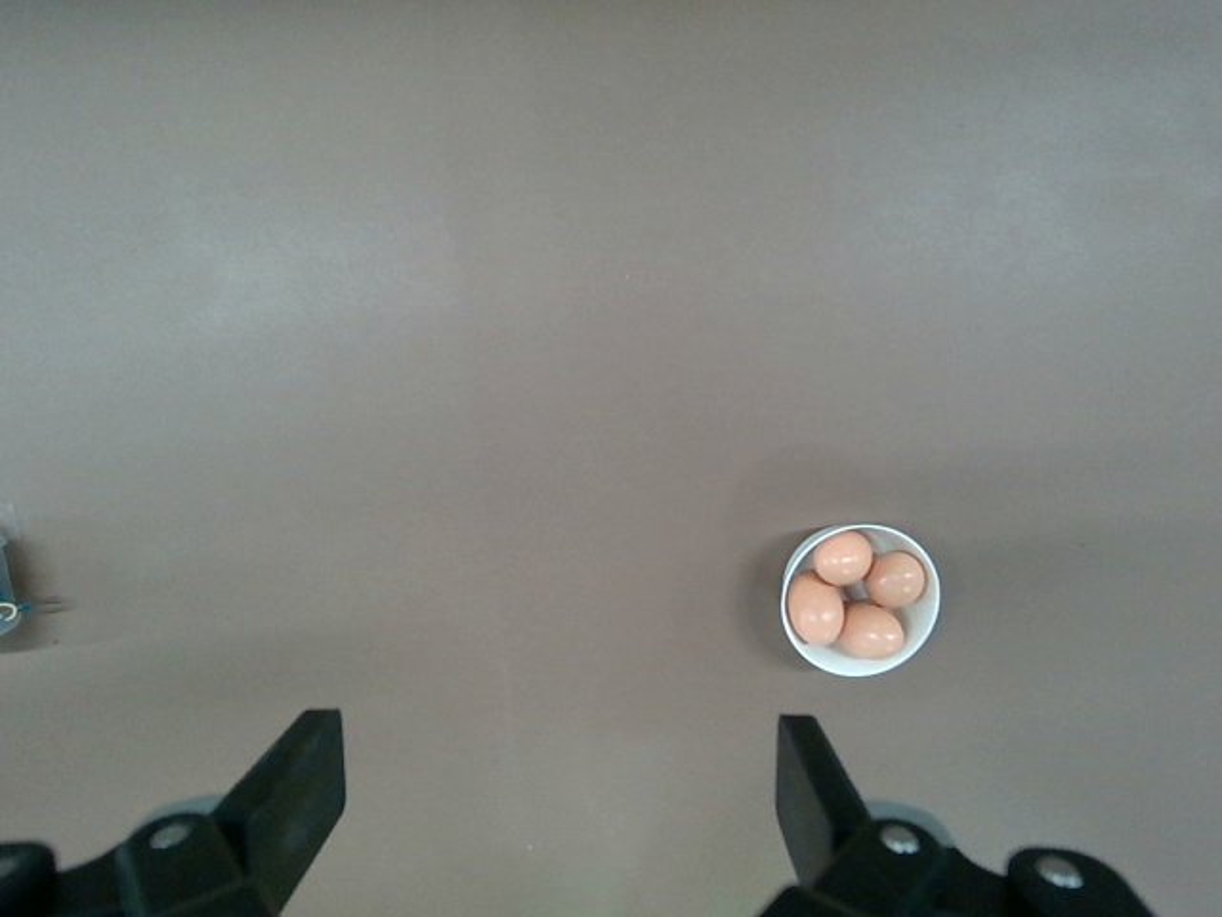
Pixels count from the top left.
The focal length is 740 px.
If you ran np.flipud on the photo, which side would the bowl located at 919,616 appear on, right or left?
Right
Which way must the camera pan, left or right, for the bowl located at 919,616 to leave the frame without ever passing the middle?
Left
